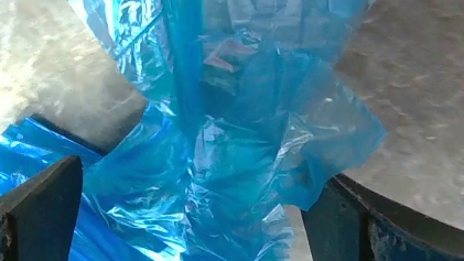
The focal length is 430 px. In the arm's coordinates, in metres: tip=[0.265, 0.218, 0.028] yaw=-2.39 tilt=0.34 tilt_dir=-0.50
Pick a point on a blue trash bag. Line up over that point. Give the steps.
Blue trash bag: pixel (207, 11)
Where the gripper would land: (188, 165)
Offset right in the image ≈ 0.005 m
Offset up in the image ≈ 0.053 m
Image right, in the arm's axes = (cos(yaw), sin(yaw)) = (cos(-2.39), sin(-2.39)) = (-0.731, -0.683)
Image up, in the arm's axes = (-sin(yaw), cos(yaw)) = (0.683, -0.731)
Move = offset right × image right + offset up × image up = 0.005 × (-0.731, -0.683) + 0.053 × (0.683, -0.731) = (0.033, -0.042) m
Target = tip + move = (0.265, 0.218) + (0.033, -0.042) = (0.298, 0.176) m
Length of the move = √(0.033² + (-0.042)²) = 0.053 m
Lined up before moving (within 0.02 m)? 0.053 ≥ 0.02, so no
